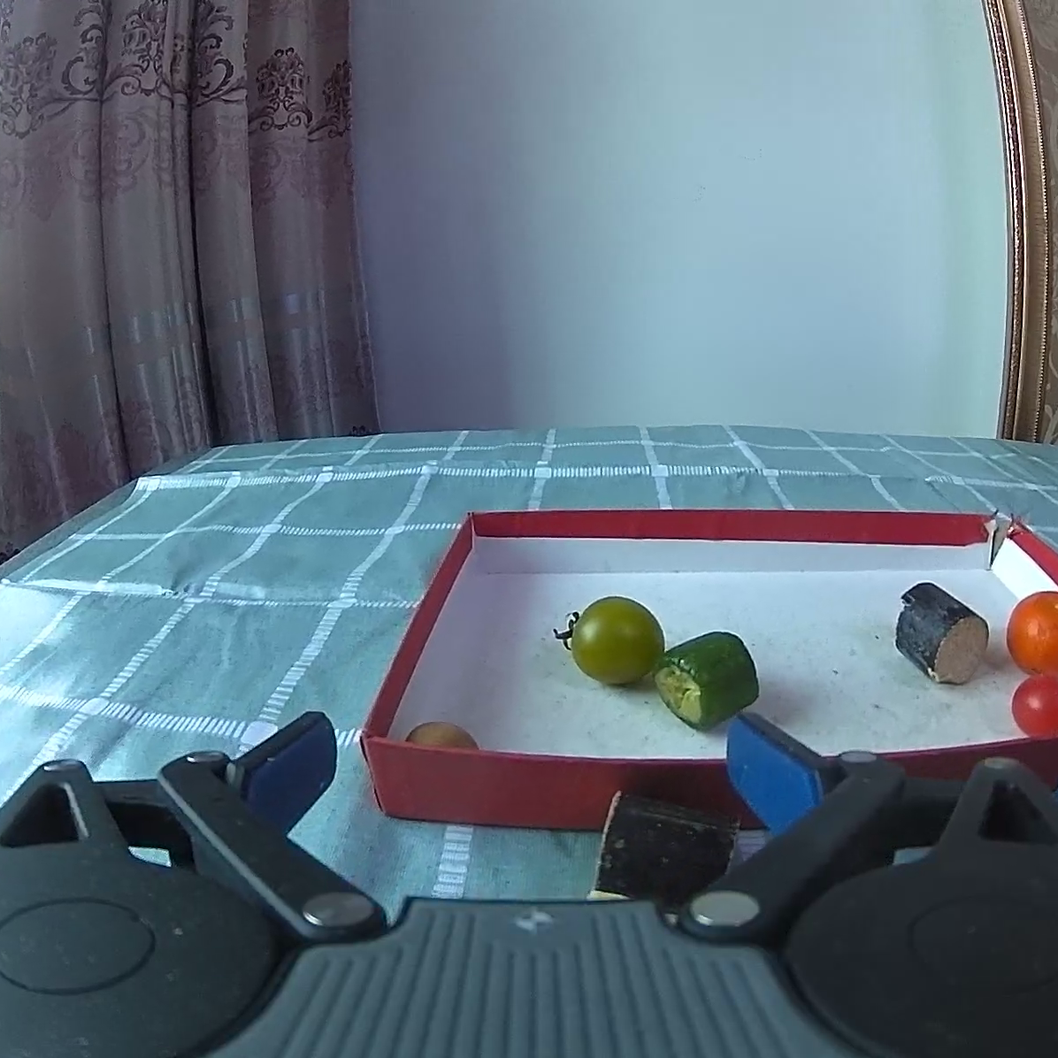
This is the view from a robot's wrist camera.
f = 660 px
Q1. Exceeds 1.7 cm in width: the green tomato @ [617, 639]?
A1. yes

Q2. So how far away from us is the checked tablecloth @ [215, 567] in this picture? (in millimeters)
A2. 382

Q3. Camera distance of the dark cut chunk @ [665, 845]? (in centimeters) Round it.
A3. 15

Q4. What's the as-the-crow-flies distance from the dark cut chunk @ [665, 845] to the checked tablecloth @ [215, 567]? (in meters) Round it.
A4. 0.34

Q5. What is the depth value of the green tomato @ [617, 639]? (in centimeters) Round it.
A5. 25

